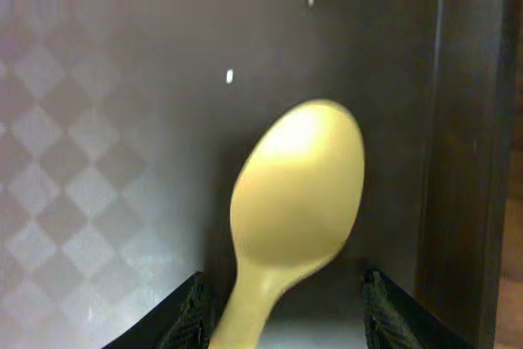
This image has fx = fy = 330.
Operator: Which side of the image is free of the checker-textured brown tray at x=62, y=151, right or left? Return JSON.
Robot: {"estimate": "right"}
Operator: Would the left arm have the shorter reach to the checker-textured brown tray at x=62, y=151, if arms stood at the photo's left and right edges? Return JSON.
Robot: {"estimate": "yes"}
